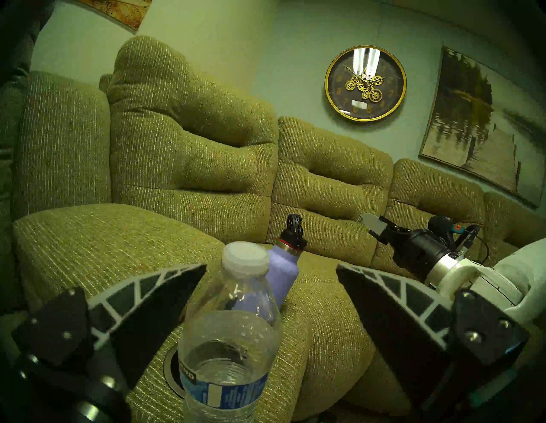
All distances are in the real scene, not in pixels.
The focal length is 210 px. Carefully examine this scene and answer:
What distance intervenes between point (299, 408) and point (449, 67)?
2.12 metres

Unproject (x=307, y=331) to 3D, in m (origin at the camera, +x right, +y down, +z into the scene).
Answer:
(0.067, 0.225, 0.369)

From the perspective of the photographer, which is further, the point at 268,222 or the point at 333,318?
the point at 268,222

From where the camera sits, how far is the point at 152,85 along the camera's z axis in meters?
0.55

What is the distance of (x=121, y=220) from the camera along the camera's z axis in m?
0.36

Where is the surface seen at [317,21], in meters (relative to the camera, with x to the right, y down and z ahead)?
(0.387, -1.597, 1.499)

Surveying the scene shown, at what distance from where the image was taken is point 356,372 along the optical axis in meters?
0.51

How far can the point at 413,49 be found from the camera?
128.3 centimetres

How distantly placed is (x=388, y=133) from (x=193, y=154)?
142.6cm

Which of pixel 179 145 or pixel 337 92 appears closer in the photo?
pixel 179 145

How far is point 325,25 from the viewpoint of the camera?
1484 mm

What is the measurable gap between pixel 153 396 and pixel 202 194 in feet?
2.05

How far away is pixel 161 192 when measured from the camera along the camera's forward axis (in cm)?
60.0

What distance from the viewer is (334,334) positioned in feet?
1.63

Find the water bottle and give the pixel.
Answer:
(226, 340)

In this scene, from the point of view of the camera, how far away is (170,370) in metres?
0.21

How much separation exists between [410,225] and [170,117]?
1.21 metres
